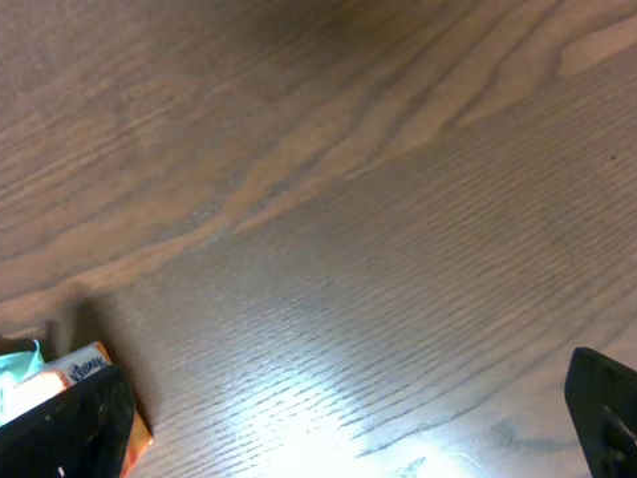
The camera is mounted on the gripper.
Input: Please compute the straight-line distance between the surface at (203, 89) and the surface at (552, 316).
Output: ~0.257 meters
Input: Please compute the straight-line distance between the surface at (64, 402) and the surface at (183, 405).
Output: ~0.220 meters
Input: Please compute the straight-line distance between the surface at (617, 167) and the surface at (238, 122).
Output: ~0.234 meters
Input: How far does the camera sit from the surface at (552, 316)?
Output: About 0.262 meters from the camera.
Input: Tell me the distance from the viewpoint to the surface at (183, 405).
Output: The camera is 0.279 meters from the surface at (183, 405).
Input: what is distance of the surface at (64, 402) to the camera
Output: Around 0.077 meters.
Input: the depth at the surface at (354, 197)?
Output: The depth is 0.264 meters.
